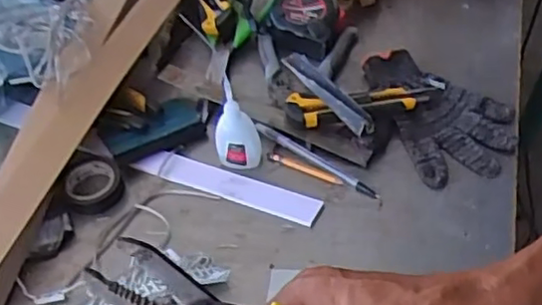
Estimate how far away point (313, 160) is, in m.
0.67
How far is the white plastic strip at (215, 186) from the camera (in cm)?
66.1
